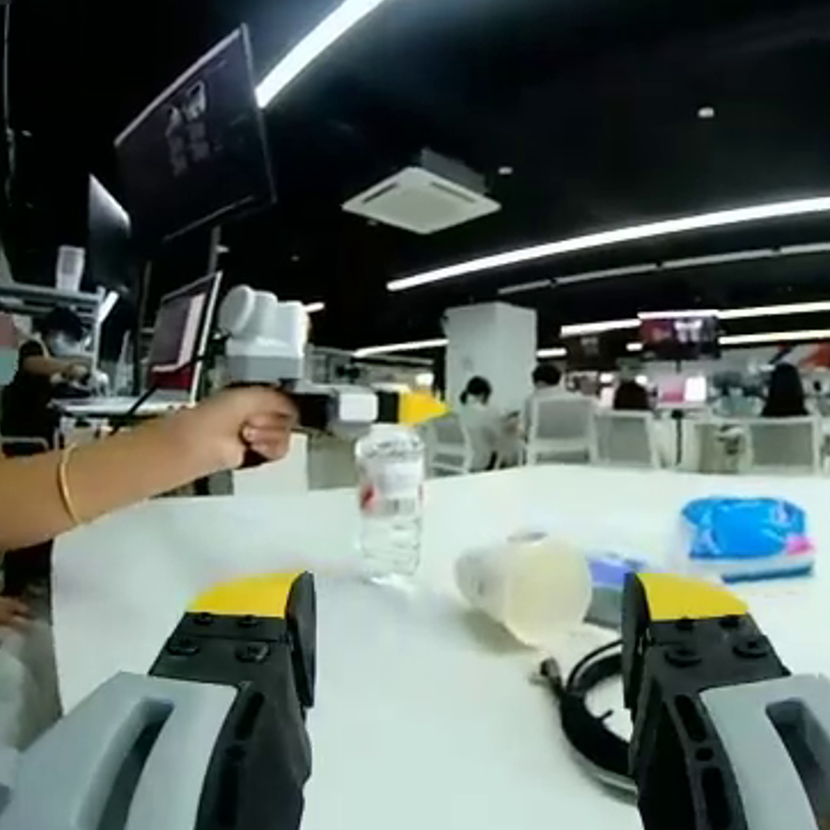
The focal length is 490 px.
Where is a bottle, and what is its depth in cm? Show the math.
Position in the image: (393, 450)
Edge pixels: (358, 503), (423, 503)
Span in pixels = 423 - 358 = 65 px
Physical span ≈ 5.6 cm
Depth = focal length * physical span / span in pixels = 490 * 5.6 / 65 = 42.2 cm
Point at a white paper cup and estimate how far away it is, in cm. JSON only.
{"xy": [530, 583], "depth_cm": 29.5}
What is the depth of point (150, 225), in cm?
97.7
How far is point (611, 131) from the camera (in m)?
3.23
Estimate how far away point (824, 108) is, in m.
2.40
